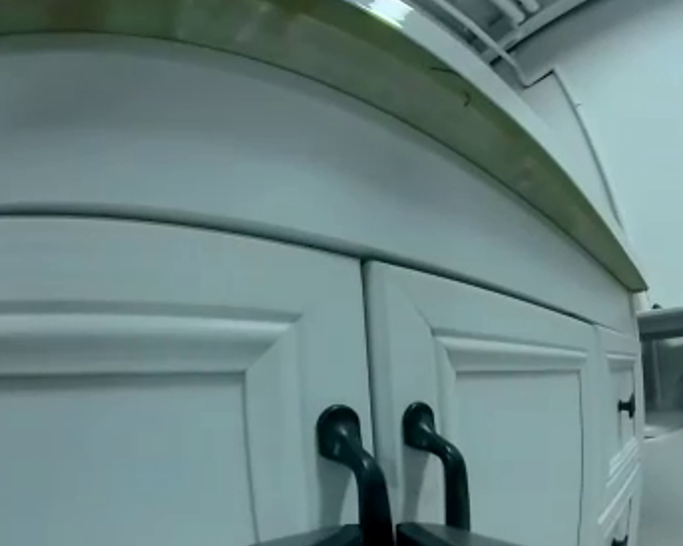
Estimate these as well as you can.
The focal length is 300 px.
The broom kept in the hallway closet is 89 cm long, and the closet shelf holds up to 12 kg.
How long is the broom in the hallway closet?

The broom is 89 cm long.

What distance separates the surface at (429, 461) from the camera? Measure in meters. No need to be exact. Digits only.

0.11

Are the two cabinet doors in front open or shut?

They're shut.

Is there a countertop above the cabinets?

Yes, there is.

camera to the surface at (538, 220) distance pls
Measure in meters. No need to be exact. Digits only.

0.24

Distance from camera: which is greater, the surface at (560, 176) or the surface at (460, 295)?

surface at (560, 176)

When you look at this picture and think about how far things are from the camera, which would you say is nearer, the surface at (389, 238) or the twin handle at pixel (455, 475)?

twin handle at pixel (455, 475)

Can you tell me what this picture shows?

It's a close, wide-angle view of white cabinets with dark handles beneath a countertop, with part of a gripper at the bottom edge.

